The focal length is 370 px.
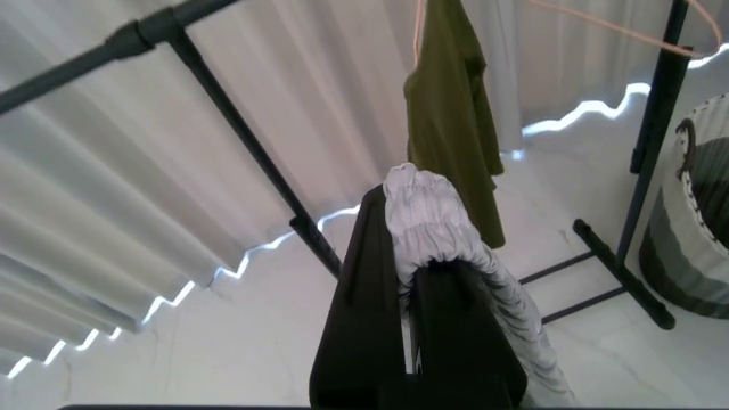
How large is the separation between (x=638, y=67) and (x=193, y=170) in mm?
1810

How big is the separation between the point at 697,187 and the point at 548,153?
0.53 meters

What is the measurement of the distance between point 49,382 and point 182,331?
2.280 ft

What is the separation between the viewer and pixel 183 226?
1478 millimetres

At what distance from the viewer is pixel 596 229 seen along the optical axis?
1.24 meters

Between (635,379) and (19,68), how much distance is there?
1838mm

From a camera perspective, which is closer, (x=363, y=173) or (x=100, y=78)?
(x=100, y=78)

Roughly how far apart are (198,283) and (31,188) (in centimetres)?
70.8

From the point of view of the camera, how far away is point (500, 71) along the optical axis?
4.362 ft

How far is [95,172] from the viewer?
1.24 m

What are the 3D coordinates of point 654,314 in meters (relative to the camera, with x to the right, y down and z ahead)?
(0.814, 0.303, 1.016)

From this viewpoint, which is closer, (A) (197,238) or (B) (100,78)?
(B) (100,78)

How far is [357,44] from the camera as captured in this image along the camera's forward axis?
1213 mm

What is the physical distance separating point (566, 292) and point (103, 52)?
126.7 centimetres

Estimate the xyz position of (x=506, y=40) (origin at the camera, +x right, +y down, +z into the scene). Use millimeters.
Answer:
(491, -566, 1250)

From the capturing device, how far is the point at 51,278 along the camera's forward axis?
1.43 metres

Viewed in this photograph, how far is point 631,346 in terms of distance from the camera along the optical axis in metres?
1.01

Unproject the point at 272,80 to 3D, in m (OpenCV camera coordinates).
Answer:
(-0.298, -0.419, 1.224)

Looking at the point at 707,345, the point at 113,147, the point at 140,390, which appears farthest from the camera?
the point at 140,390

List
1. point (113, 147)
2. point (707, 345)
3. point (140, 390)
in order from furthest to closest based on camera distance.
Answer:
point (140, 390) → point (113, 147) → point (707, 345)

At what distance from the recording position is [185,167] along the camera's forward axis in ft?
4.44

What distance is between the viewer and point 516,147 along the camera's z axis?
5.124 feet
